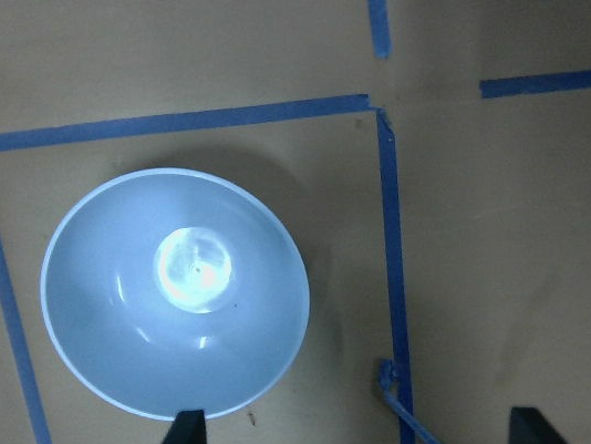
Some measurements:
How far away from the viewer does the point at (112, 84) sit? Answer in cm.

29.5 cm

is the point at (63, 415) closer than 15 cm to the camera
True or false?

False

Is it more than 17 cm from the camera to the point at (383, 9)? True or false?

True

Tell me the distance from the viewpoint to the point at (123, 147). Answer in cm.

30.3 cm

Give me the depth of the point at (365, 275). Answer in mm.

316 mm

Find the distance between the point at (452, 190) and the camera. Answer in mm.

303 mm

